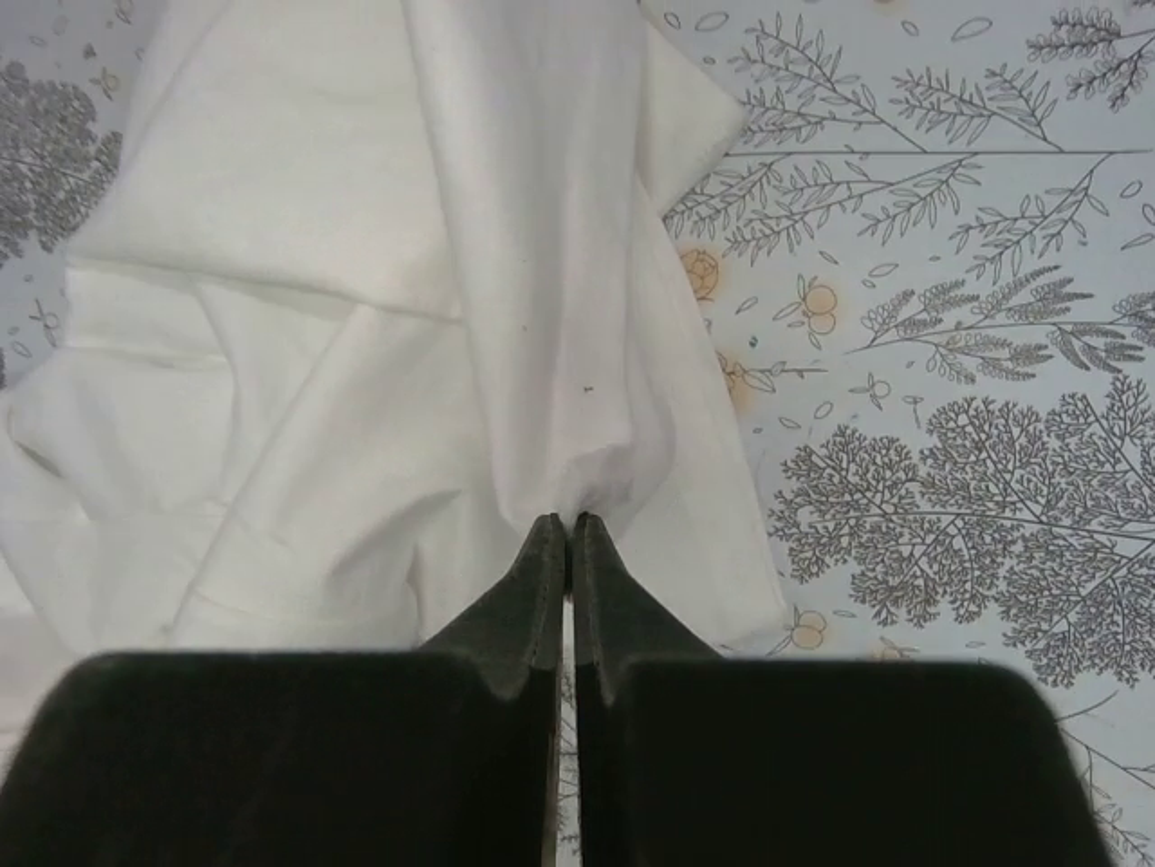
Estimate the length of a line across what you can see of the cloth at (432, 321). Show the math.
True size: about 22.7 cm
Opposite edges: (67, 328), (697, 316)
Size in pixels = sqrt((697 - 67)^2 + (328 - 316)^2) = 630 px
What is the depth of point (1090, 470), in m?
0.233
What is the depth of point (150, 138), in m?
0.229
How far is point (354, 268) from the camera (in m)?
0.220
